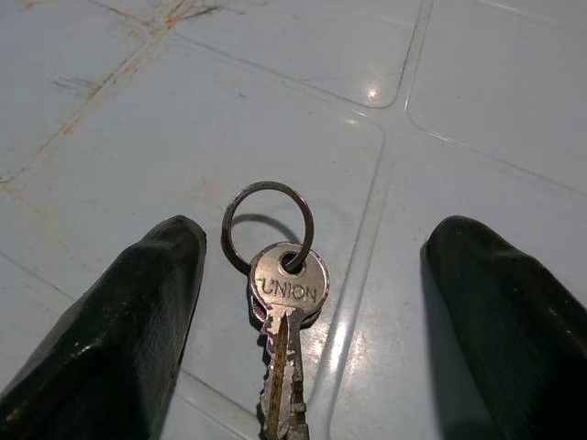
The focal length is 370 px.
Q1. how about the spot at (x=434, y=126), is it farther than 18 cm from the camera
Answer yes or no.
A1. no

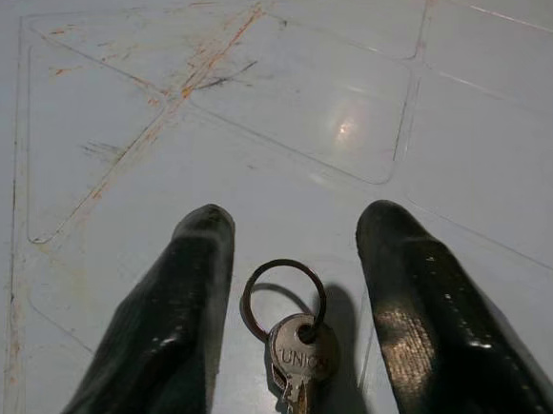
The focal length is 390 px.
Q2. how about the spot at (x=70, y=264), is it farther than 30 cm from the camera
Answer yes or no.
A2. no

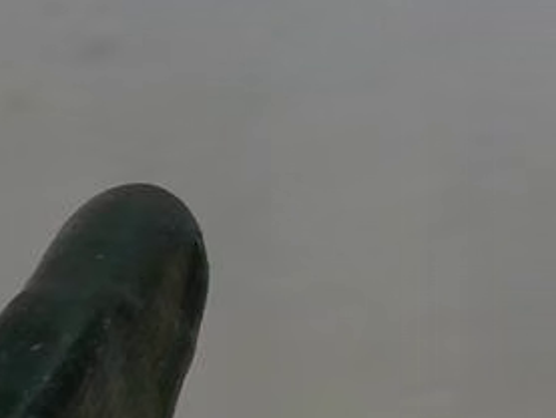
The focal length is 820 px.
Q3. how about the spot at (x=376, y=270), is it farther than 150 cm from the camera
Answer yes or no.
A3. no

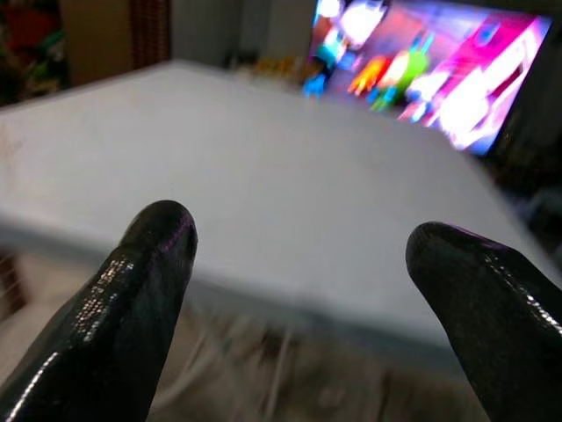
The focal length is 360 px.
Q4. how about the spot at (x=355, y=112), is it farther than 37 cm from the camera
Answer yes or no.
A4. yes

